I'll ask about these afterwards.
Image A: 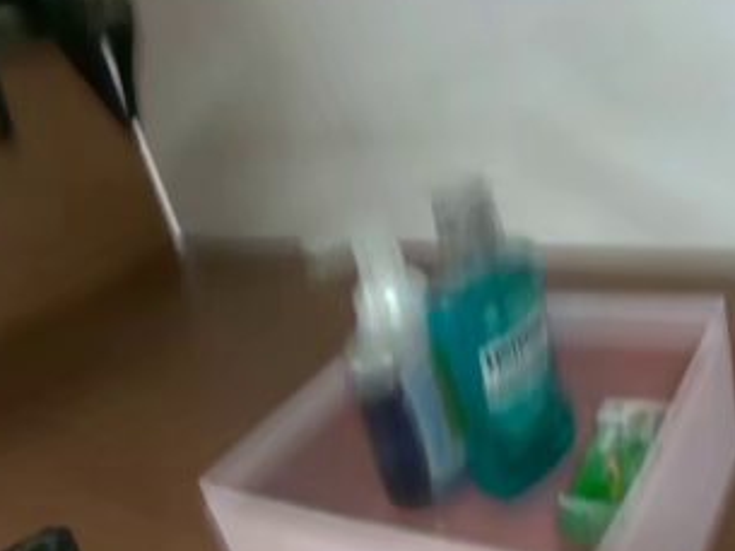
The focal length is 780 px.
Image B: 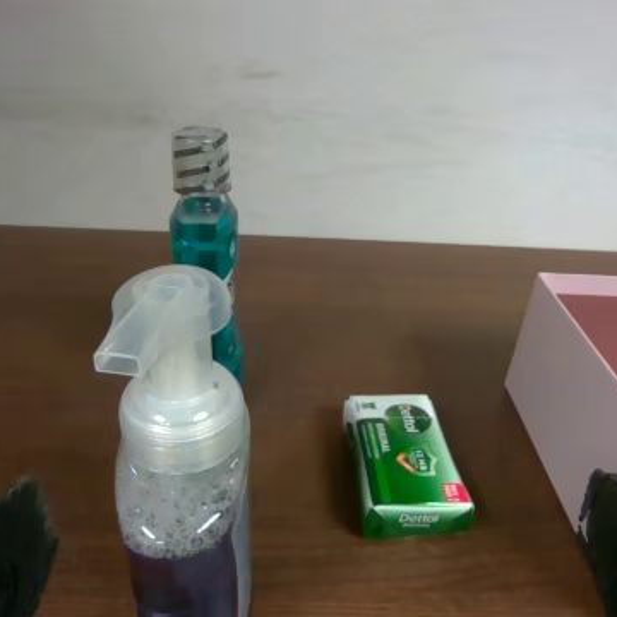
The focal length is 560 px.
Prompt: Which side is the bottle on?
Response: left

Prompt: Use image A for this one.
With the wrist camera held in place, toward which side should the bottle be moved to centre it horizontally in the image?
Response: left

